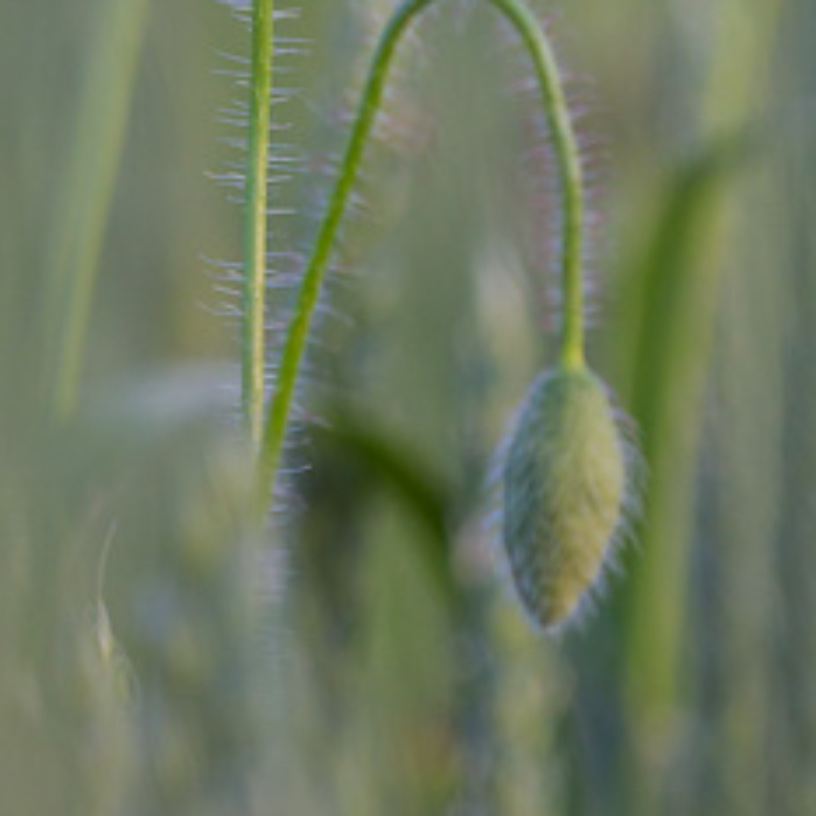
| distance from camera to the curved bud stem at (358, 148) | 0.37 metres |
